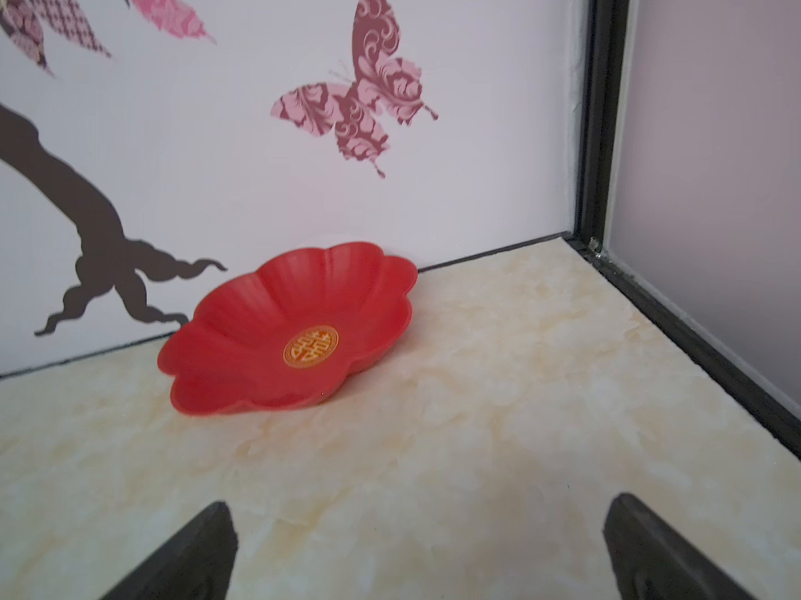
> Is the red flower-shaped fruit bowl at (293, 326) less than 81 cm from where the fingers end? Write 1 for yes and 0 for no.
1
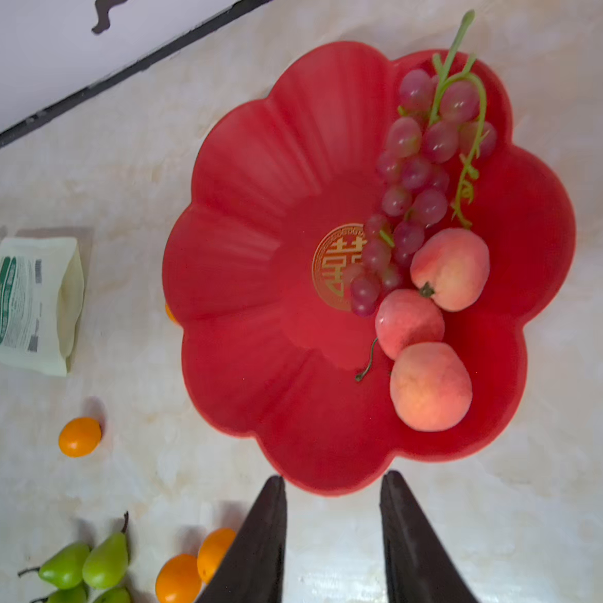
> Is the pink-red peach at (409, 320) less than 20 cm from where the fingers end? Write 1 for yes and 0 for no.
1
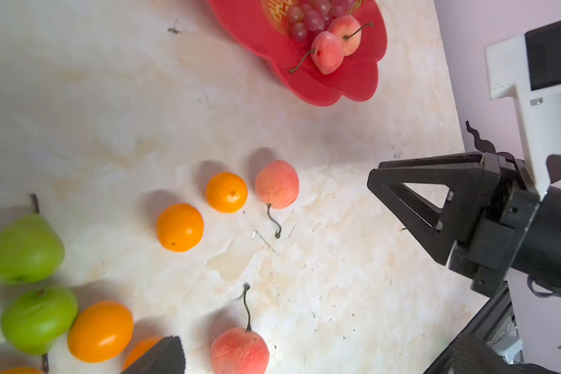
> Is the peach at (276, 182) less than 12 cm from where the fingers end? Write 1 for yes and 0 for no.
0
